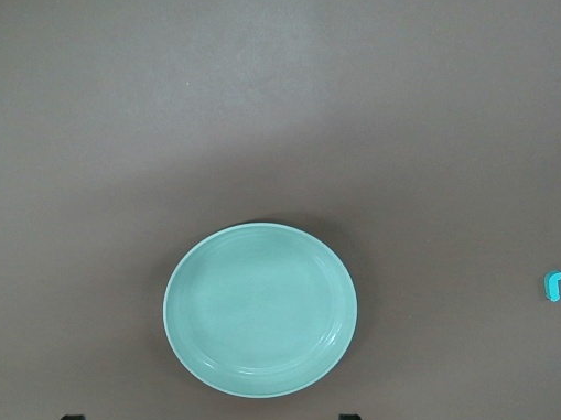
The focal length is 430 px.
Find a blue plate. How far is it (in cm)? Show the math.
Pixel: (260, 302)
Endpoints: (163, 310), (356, 310)
Apparent size = 356 - 163 = 193 px
Physical size ≈ 19.6 cm
Distance = focal length * physical size / apparent size = 430 * 19.6 / 193 = 43.7 cm
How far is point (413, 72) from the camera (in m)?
0.383
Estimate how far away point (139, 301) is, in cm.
45.8
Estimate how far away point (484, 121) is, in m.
0.397
